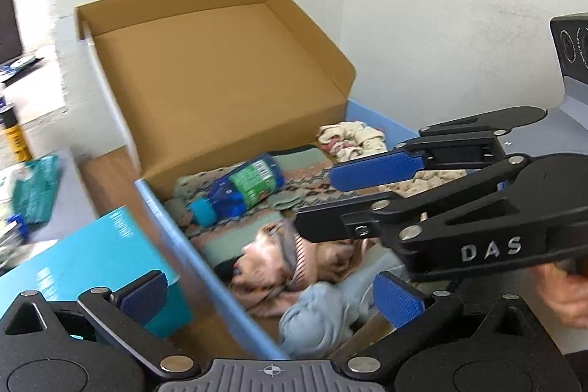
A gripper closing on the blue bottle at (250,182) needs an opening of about 1.6 inches.
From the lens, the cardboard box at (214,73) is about 15.6 inches away.
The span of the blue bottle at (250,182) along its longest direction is 4.0 inches.
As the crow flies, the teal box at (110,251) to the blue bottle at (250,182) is 6.3 inches.
